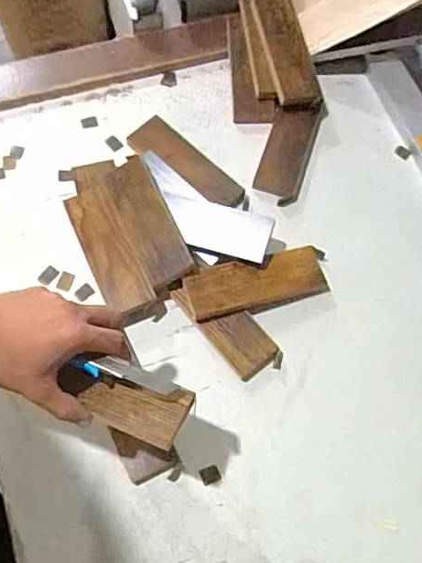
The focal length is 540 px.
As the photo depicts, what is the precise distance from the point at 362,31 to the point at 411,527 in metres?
0.674

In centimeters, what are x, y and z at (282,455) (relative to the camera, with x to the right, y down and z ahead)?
(8.3, 20.2, 62.4)

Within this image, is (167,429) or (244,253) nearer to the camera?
(167,429)

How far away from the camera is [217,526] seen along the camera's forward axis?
0.584 m

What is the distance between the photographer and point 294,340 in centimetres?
67.4

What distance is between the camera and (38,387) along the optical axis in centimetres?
47.7

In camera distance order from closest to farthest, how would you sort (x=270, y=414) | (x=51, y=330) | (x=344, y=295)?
(x=51, y=330) → (x=270, y=414) → (x=344, y=295)

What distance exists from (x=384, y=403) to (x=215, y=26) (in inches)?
24.52

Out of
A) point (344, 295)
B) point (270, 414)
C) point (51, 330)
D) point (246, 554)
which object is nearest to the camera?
point (51, 330)

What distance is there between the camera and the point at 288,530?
590 mm

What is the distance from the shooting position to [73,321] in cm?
48.6

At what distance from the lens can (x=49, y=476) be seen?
0.609 meters

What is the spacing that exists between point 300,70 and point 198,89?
6.08 inches

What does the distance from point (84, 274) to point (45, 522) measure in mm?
298

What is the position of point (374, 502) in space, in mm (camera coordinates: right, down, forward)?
(185, 249, 603)

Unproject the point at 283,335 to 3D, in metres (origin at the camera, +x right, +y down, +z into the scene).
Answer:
(0.090, 0.068, 0.676)

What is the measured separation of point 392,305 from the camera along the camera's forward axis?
27.46 inches

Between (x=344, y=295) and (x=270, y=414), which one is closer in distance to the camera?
(x=270, y=414)

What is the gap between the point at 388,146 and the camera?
0.808m

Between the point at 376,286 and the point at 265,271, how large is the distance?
152 mm

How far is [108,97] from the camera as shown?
827 mm

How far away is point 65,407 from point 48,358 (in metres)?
0.053

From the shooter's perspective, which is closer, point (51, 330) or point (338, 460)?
point (51, 330)
